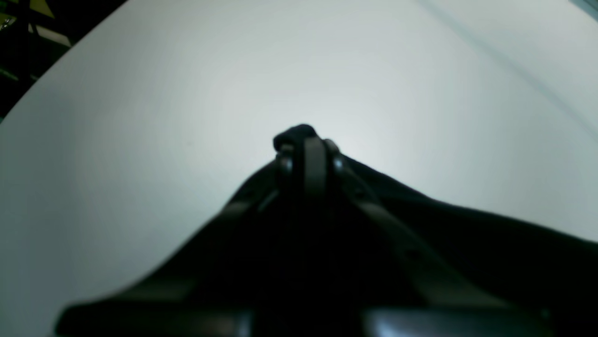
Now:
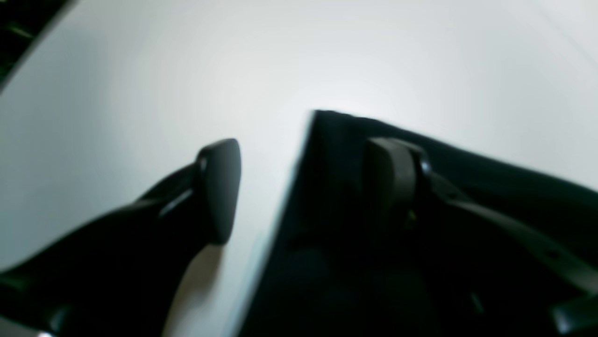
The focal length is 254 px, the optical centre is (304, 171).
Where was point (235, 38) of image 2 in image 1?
[202, 97]
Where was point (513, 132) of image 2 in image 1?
[462, 176]
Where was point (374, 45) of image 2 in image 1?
[332, 99]
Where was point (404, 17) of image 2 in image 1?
[360, 72]
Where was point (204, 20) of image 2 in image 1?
[174, 81]
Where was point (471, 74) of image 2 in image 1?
[421, 122]
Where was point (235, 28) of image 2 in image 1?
[202, 88]
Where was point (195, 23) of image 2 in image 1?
[165, 85]
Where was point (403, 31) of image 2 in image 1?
[358, 85]
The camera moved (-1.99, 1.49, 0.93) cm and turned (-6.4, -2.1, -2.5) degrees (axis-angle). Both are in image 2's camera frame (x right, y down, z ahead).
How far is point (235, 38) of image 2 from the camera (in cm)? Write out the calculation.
In image 1: (202, 97)
Lens distortion: small
Corrected for the turn = (202, 97) rotated by (6.4, 2.1, 2.5) degrees = (213, 62)
Disparity in y = 62 − 38 = 24 px
Pixels from centre = 62 − 171 = -109 px
Depth = (focal length × move down − pixels from centre × move ahead) / disparity = (254 × 1.49 − (-109) × 0.93) / 24 = (378.46 − (-101.37)) / 24 = 479.83 / 24 = 20.0 cm
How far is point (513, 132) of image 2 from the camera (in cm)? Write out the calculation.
In image 1: (462, 176)
Lens distortion: small
Corrected for the turn = (462, 176) rotated by (6.4, 2.1, 2.5) degrees = (476, 155)
Disparity in x = 476 − 513 = -37 px
Pixels from centre = 476 − 304 = 172 px
Depth = (focal length × move right − pixels from centre × move ahead) / disparity = (254 × (-1.99) − 172 × 0.93) / (-37) = (-505.46 − 159.96) / (-37) = -665.42 / (-37) = 18.0 cm
